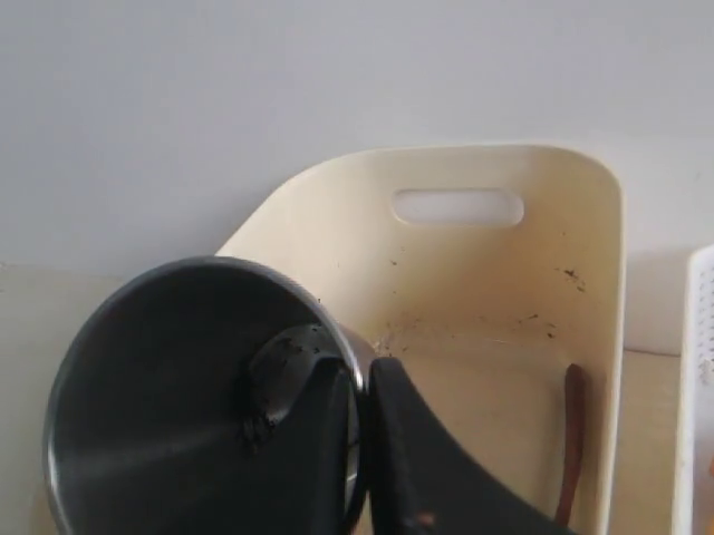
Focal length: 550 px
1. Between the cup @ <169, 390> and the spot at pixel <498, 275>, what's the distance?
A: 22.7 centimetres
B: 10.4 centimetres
A
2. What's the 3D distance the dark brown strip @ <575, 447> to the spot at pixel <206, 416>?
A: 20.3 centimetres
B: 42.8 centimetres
A
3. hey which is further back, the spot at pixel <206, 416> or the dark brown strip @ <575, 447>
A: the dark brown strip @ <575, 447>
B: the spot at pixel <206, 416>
A
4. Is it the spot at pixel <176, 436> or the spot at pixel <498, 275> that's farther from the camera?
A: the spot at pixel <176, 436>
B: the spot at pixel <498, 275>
B
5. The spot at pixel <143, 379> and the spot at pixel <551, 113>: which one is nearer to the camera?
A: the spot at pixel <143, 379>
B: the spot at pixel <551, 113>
A
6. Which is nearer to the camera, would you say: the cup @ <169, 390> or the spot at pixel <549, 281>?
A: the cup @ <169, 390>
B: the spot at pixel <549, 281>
A
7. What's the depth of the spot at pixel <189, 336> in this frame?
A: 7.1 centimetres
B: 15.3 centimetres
B
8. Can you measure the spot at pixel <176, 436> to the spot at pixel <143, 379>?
2.0 centimetres
